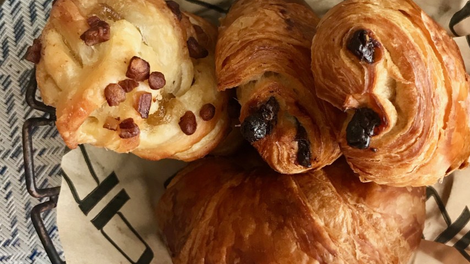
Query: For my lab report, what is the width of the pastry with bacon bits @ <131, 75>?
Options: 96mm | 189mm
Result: 96mm
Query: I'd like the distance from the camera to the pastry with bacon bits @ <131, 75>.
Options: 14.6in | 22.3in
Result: 14.6in
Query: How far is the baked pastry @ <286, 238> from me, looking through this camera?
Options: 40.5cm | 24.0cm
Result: 40.5cm
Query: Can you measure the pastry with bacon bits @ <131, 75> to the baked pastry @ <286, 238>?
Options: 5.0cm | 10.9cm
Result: 10.9cm
